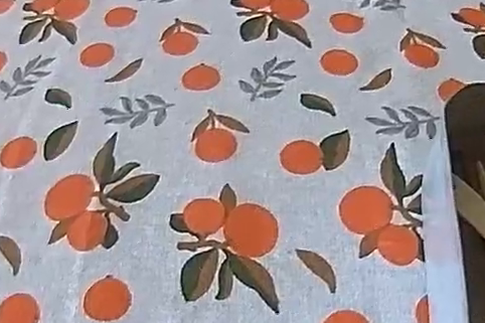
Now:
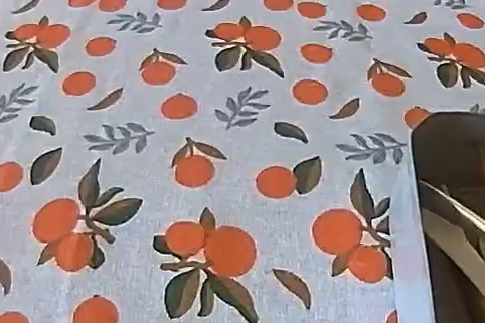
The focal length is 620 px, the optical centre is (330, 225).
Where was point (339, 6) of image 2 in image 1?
out of view
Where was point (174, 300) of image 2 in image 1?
[191, 282]
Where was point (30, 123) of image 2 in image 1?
[46, 96]
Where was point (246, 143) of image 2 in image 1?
[271, 115]
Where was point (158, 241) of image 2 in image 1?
[175, 220]
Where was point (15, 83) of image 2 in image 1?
[31, 55]
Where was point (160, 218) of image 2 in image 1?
[178, 195]
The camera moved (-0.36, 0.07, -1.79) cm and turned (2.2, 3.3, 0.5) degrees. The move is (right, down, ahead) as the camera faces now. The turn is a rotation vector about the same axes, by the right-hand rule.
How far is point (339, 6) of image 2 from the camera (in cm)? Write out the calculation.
Match in image 1: out of view, so can't triangulate
Depth: about 41.7 cm
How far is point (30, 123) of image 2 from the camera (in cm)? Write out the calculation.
Match in image 1: (46, 96)
Lens distortion: too large to triangulate
Depth: about 32.0 cm
